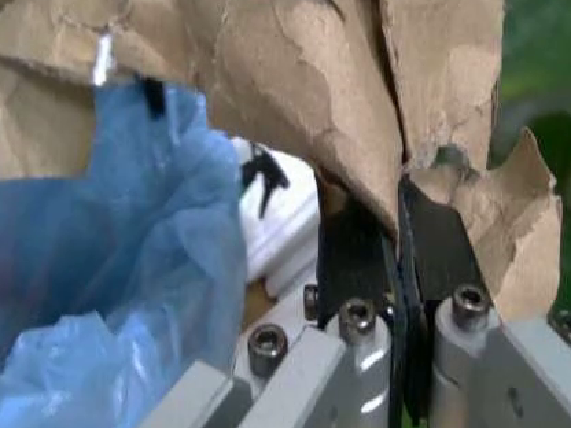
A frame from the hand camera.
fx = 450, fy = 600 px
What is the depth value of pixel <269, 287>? 37.8 in
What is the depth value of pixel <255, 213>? 31.1 in
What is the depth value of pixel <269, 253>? 34.9 in
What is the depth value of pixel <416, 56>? 4.6 in
